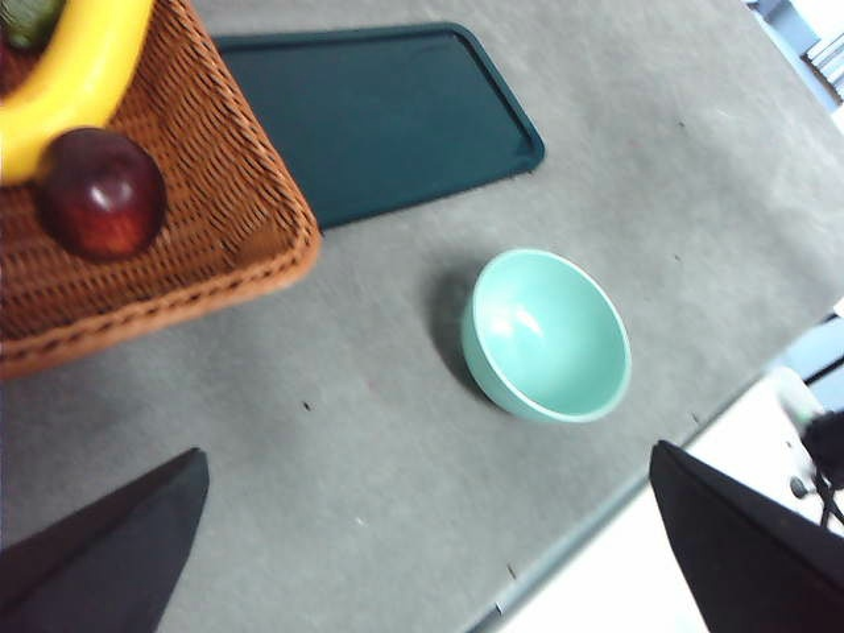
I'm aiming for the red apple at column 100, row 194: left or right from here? left
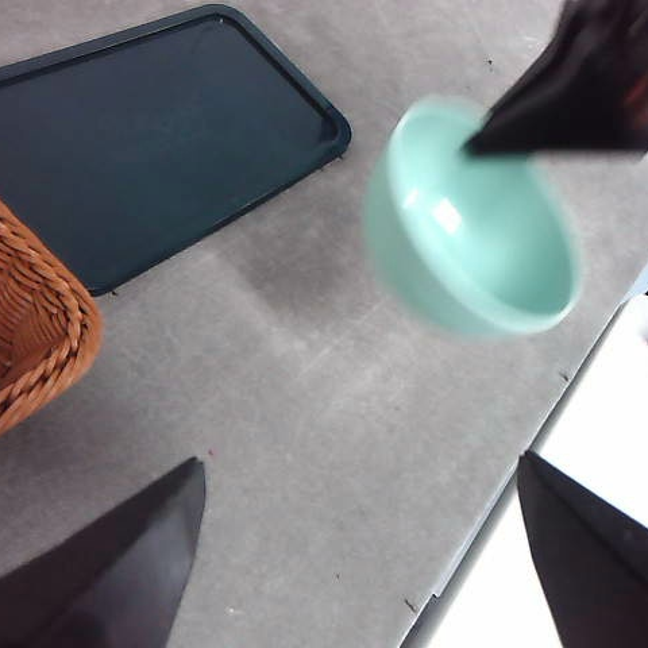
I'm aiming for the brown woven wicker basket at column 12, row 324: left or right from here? left
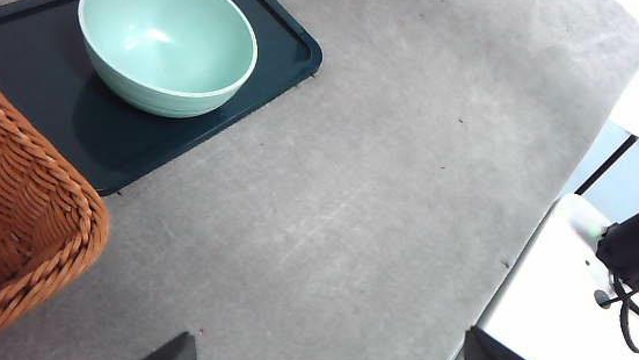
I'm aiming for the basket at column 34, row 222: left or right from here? left
